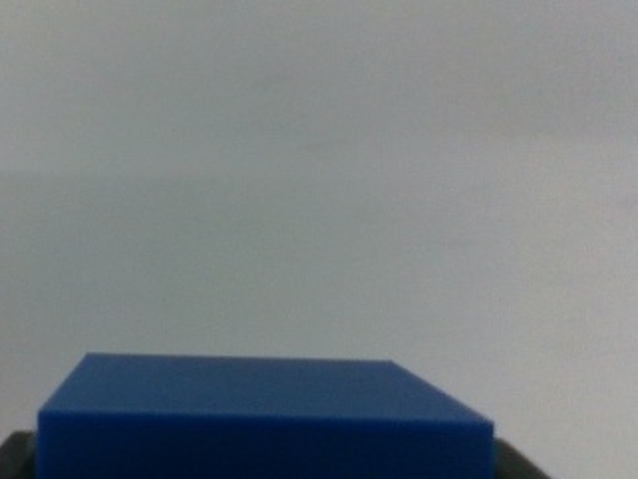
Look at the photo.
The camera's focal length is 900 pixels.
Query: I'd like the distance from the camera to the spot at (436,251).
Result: 13.1 inches
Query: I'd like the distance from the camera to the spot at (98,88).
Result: 13.3 inches
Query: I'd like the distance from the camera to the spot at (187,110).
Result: 13.4 inches
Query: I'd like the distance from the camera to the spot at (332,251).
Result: 12.9 inches
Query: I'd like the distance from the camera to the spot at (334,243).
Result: 13.0 inches
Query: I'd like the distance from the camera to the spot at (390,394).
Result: 5.3 inches
